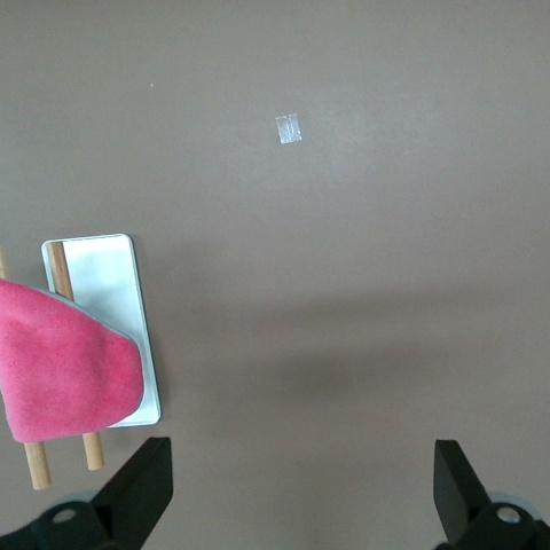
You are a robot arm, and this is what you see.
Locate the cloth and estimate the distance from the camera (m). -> (60,366), 0.42 metres
